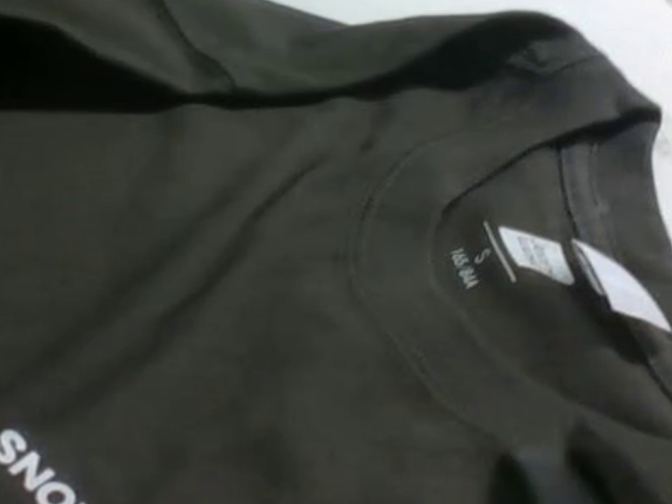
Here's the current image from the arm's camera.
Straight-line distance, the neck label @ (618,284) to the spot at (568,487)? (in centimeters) The distance is about 32.7 cm.
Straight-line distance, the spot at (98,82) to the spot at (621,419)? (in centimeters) The distance is about 20.2 cm.
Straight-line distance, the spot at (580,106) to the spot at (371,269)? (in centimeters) The distance is about 10.8 cm.
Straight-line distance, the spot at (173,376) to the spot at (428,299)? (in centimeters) The distance is about 7.6 cm.
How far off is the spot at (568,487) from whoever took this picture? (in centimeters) Its depth is about 10.5 cm.
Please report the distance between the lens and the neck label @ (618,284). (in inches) Its depth is about 16.8 in.
